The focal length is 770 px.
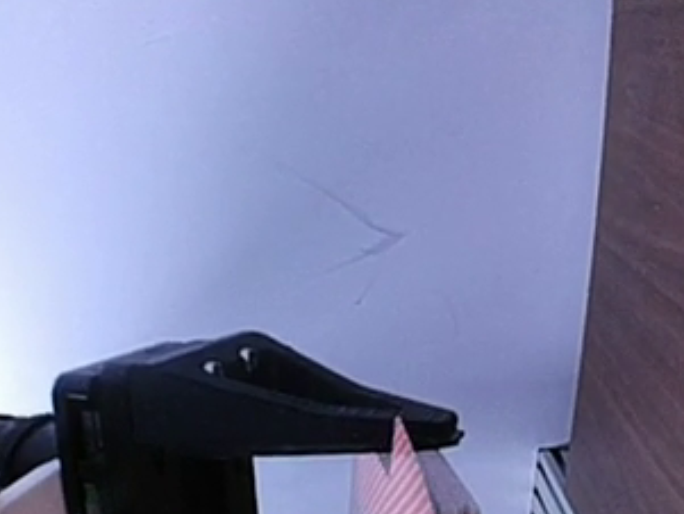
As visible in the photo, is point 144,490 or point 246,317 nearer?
point 144,490

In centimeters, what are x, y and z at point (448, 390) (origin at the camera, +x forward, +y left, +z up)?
(65.7, -9.2, -11.5)

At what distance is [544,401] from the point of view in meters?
0.663

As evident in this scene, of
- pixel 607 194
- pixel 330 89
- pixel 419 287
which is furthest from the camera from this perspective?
pixel 419 287

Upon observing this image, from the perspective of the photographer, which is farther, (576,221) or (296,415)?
(576,221)

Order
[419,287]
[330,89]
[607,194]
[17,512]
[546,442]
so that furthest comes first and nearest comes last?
[546,442] > [419,287] > [330,89] > [607,194] > [17,512]

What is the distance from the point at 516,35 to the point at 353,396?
421 mm

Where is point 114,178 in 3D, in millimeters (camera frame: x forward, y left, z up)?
(595, 180, 63)

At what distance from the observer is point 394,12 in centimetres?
55.6

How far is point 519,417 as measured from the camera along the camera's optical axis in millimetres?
668

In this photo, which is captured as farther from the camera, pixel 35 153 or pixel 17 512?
pixel 35 153

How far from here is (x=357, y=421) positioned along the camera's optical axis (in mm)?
183

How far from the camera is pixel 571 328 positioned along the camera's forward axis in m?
0.638

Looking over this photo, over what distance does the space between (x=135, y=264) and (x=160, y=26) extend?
191mm

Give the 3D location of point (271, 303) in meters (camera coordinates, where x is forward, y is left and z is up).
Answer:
(0.631, 0.058, -0.038)

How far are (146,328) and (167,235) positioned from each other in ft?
0.275

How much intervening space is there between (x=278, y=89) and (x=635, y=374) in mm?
329

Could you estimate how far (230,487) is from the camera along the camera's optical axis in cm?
23.0

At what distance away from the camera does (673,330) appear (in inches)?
16.59

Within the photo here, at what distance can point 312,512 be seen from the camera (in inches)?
27.26

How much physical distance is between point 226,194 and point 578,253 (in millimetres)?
289

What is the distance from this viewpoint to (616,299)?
507 millimetres

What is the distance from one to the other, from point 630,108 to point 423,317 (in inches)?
9.79
